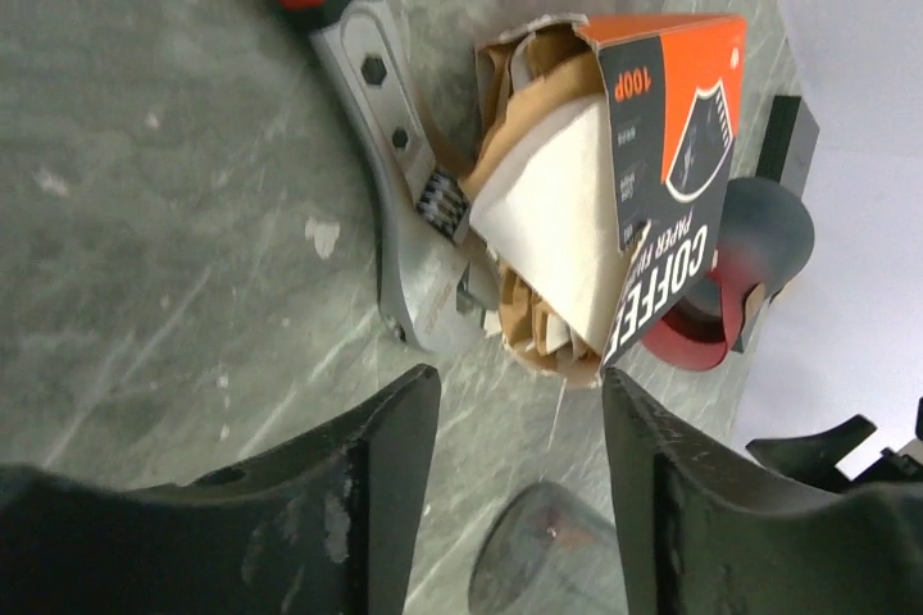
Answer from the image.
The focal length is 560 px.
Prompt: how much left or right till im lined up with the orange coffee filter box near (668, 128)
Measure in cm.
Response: 5.4 centimeters right or so.

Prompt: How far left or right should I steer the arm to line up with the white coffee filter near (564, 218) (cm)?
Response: 1.3 centimeters right or so.

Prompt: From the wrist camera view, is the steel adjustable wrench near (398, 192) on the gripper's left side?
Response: yes

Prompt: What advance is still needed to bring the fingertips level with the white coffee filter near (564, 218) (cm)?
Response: 6.1 centimeters ahead.

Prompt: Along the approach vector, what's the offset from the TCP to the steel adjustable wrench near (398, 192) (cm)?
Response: The steel adjustable wrench near (398, 192) is 5.5 centimeters ahead.

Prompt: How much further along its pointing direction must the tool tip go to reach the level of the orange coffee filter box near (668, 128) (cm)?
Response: Close to 10.9 centimeters.

